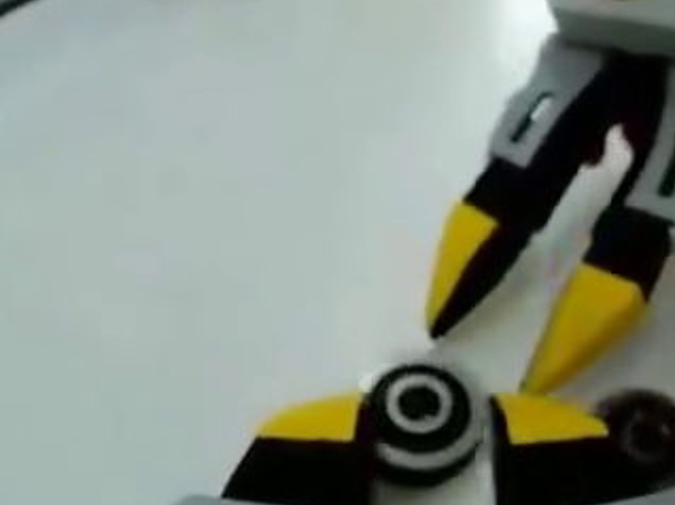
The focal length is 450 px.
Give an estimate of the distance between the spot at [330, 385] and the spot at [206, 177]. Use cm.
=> Close to 14.5 cm.
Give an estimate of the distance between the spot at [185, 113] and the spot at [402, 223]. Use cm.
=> Close to 18.8 cm.
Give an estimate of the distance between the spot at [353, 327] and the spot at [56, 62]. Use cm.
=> Close to 48.0 cm.
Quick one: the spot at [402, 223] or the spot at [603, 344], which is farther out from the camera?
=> The spot at [402, 223] is the more distant one.
